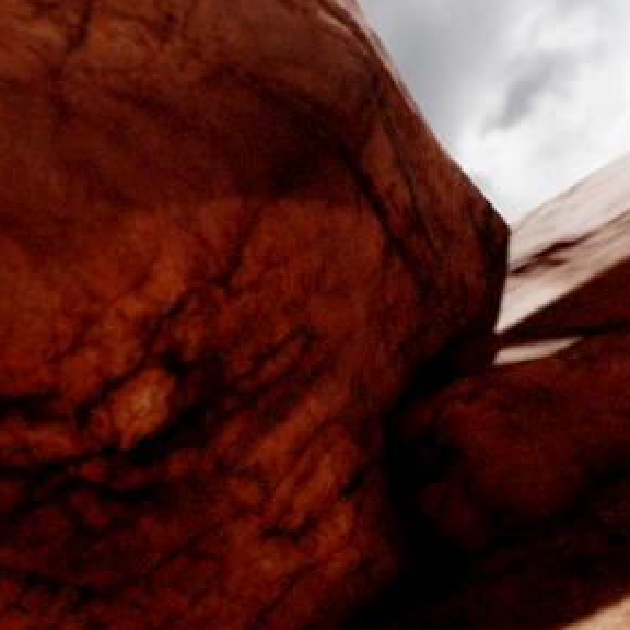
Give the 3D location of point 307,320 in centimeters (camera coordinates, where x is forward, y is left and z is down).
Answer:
(671, 5, 8)

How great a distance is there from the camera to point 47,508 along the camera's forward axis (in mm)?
5884

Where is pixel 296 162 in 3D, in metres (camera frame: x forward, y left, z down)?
(7.07, 0.14, -1.41)

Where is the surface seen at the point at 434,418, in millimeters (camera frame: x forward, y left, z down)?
(7389, -1299, 1138)

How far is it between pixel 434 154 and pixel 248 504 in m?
6.13

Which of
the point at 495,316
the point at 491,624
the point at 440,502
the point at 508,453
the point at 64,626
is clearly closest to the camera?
the point at 491,624

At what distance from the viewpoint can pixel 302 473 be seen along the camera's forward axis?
21.3 feet

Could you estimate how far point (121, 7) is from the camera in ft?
22.3

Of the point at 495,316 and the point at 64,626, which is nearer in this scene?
the point at 64,626

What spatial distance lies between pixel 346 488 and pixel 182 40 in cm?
444

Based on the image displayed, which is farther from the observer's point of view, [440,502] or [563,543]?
[440,502]

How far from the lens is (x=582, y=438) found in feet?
22.6

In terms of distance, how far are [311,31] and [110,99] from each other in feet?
8.47

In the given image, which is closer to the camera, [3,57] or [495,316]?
[3,57]

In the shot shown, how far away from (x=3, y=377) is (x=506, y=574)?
177 inches

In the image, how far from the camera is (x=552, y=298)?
8171 mm

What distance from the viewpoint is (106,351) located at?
18.5 feet

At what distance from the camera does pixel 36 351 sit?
5407 mm

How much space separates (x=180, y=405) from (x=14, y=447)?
4.17 ft

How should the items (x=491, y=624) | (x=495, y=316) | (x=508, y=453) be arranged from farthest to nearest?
1. (x=495, y=316)
2. (x=508, y=453)
3. (x=491, y=624)

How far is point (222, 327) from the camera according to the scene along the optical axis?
6085 mm

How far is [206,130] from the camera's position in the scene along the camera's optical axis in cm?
669

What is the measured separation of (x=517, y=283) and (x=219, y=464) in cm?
512
